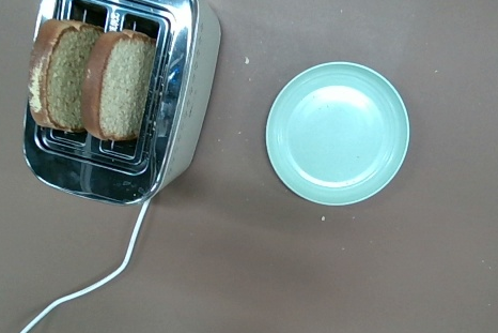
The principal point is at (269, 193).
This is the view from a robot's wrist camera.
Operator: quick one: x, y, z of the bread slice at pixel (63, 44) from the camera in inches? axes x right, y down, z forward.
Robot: [-7.3, -5.3, 14.6]
